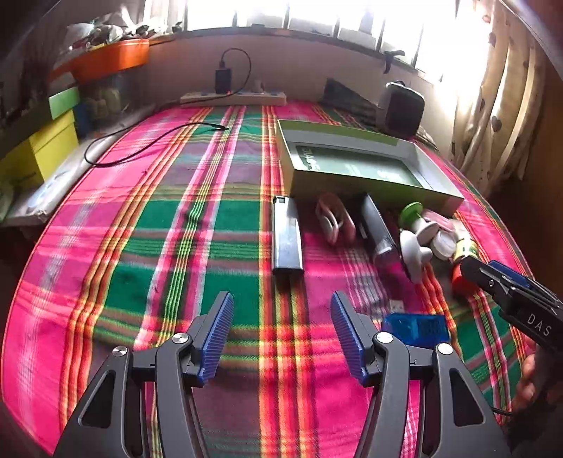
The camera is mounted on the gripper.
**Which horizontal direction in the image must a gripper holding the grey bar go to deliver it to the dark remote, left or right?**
right

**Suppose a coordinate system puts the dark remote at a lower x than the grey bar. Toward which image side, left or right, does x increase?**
left

